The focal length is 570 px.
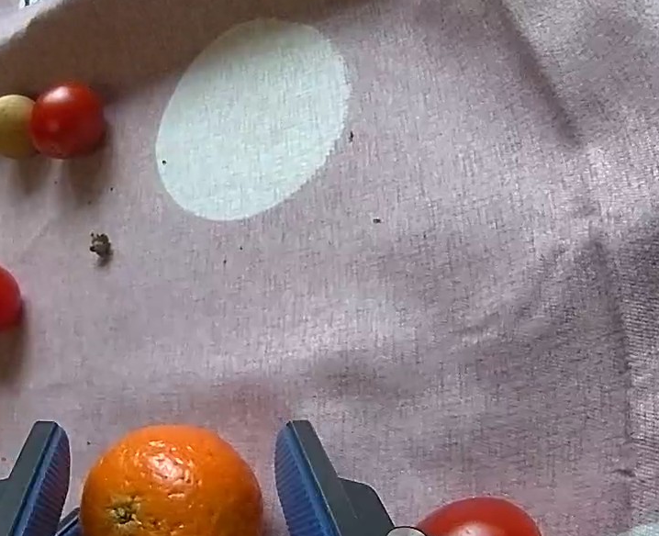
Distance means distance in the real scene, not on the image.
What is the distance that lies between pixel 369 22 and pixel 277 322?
0.309ft

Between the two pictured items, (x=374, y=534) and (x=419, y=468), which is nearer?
(x=374, y=534)

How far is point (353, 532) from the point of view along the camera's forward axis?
0.08 meters

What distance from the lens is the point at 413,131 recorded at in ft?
0.48

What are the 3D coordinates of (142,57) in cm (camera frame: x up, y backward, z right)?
(7.8, -18.8, -6.4)

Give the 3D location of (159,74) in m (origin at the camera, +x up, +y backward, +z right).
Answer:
(0.070, -0.189, -0.058)

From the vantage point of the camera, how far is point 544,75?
0.12 m

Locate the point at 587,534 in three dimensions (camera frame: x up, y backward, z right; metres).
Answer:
(-0.050, -0.095, 0.054)

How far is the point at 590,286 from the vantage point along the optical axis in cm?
10.6

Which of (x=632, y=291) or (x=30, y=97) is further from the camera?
(x=30, y=97)

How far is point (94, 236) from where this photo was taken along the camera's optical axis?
6.82 inches

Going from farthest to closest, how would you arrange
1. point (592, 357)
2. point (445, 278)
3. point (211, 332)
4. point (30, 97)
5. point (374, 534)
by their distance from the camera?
point (30, 97), point (211, 332), point (445, 278), point (592, 357), point (374, 534)

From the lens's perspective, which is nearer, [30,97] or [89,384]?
[89,384]

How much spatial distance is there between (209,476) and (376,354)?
0.156 ft

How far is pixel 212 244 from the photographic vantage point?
160mm

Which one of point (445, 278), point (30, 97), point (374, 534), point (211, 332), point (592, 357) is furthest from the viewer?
point (30, 97)

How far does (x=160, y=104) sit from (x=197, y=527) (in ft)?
0.46

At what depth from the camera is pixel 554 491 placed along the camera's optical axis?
0.340 feet

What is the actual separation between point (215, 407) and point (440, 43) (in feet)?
0.38

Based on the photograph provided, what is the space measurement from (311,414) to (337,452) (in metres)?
0.01

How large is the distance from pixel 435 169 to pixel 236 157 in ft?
0.20

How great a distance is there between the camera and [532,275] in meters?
0.12

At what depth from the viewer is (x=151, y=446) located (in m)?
0.11
